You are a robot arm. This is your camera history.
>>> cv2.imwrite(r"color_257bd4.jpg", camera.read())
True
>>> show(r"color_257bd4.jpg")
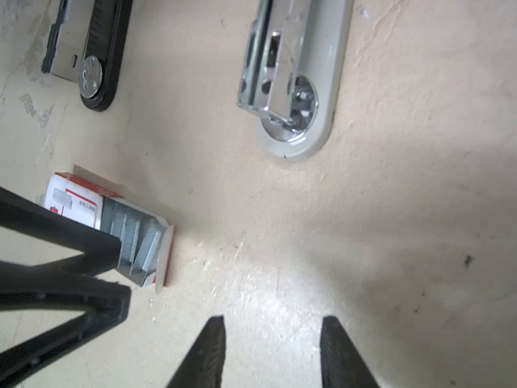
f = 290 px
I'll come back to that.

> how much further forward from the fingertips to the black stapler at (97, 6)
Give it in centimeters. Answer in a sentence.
The remaining forward travel before the fingers are even with the black stapler at (97, 6) is 16.7 cm.
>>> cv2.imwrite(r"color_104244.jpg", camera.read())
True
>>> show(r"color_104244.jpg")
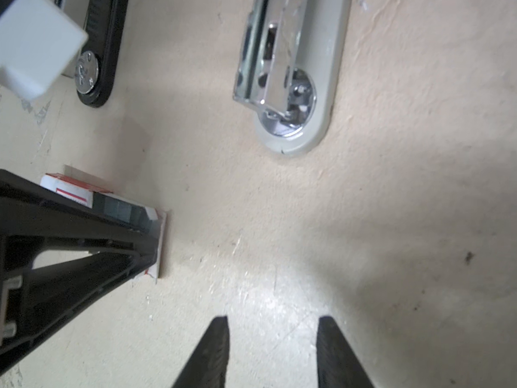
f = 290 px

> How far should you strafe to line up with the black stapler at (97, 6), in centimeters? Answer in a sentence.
The lateral offset of the black stapler at (97, 6) from the gripper fingertips is 11.7 cm left.
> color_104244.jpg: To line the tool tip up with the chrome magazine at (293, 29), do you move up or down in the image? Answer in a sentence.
To aim directly at the chrome magazine at (293, 29), the end effector must shift, in its own camera frame, up.
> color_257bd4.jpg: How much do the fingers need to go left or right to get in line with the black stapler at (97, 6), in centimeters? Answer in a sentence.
With respect to the gripper tips, the lateral displacement of the black stapler at (97, 6) is 11.8 cm left.
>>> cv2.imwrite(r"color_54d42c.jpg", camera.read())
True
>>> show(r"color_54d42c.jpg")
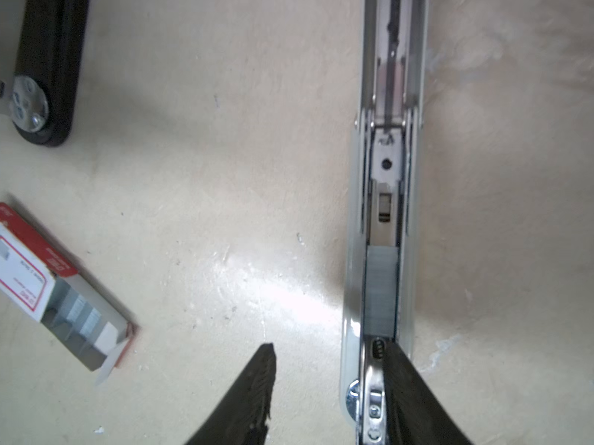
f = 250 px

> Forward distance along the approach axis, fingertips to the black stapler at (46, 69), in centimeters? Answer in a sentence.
Along where the gripper points, the separation between its tips and the black stapler at (46, 69) is 10.2 cm.
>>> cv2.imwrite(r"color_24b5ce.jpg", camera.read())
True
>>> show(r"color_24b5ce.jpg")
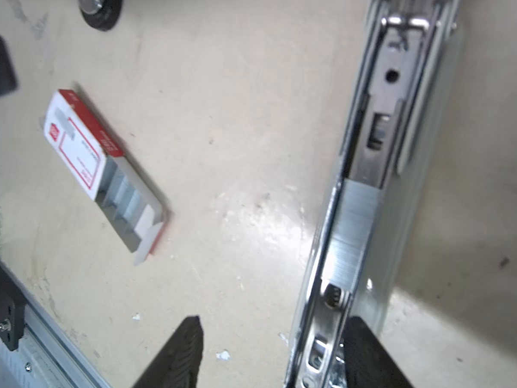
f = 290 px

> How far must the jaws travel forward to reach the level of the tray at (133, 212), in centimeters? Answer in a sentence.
Depth-wise, along the approach, the tray at (133, 212) lies in front of the fingers by 9.2 cm.
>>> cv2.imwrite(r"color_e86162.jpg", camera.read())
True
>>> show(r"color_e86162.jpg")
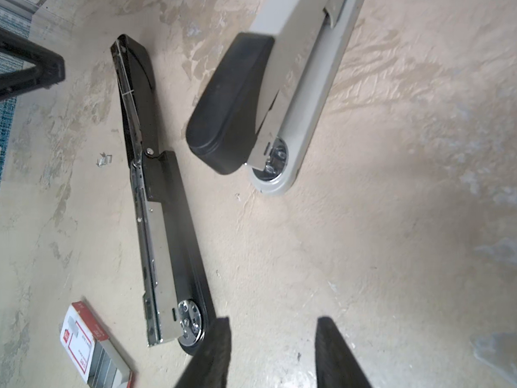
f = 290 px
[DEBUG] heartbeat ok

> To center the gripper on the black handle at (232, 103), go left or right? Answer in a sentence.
To center on the black handle at (232, 103), the arm must translate left.
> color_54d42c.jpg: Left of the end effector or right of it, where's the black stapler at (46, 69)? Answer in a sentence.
Relative to the gripper, the black stapler at (46, 69) is on the left.
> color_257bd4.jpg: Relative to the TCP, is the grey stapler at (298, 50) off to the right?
Yes.
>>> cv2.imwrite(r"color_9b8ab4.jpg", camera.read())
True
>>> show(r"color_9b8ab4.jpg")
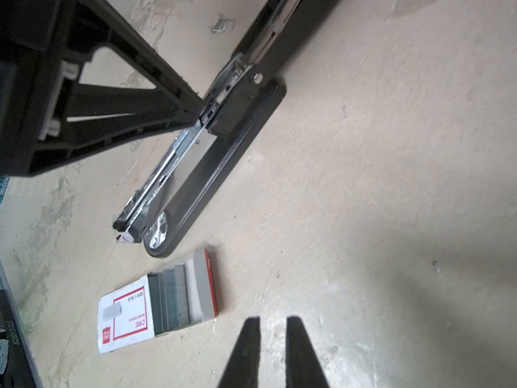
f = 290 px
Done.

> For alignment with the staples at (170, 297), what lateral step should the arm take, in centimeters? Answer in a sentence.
I need to move sideways to line up with the staples at (170, 297), and the move is 6.5 cm left.
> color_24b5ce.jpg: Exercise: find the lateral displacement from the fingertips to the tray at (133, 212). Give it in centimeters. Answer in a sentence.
Measured sideways from the fingers, the position of the tray at (133, 212) is 8.6 cm left.
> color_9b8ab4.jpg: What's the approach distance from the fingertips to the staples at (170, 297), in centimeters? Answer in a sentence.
The remaining forward travel before the fingers are even with the staples at (170, 297) is 7.4 cm.
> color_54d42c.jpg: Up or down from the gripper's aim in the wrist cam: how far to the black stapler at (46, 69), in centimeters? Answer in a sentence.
On the wrist cam picture, the black stapler at (46, 69) is away from where the fingers aim, vertically, by 9.5 cm up.
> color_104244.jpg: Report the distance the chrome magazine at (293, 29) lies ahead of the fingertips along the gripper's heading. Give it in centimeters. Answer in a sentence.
The fingertips would draw even with the chrome magazine at (293, 29) after a forward move of 5.9 cm.
